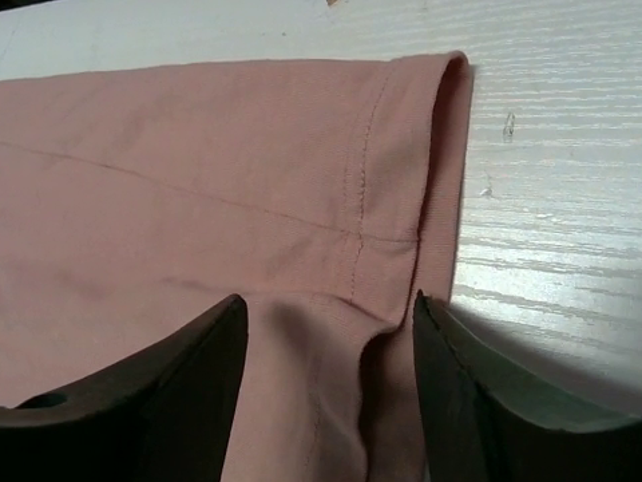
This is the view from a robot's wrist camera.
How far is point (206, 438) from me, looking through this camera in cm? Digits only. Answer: 10.5
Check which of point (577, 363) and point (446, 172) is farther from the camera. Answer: point (446, 172)
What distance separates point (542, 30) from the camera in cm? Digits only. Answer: 14.5
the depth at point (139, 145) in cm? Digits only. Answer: 22.4
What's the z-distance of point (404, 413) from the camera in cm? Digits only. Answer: 14.9
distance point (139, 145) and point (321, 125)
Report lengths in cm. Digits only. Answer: 9.0
